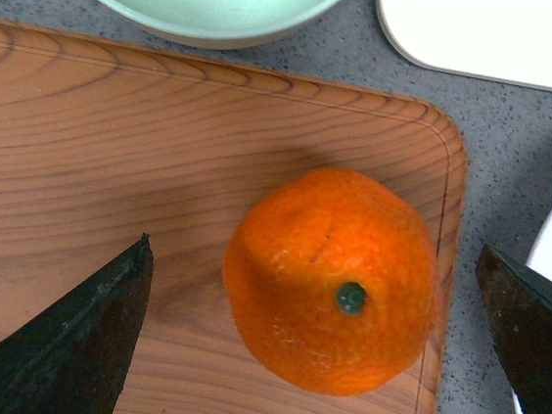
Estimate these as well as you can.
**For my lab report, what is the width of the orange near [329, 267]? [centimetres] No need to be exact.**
Approx. 7 cm

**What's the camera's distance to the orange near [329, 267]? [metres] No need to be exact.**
Approx. 0.11 m

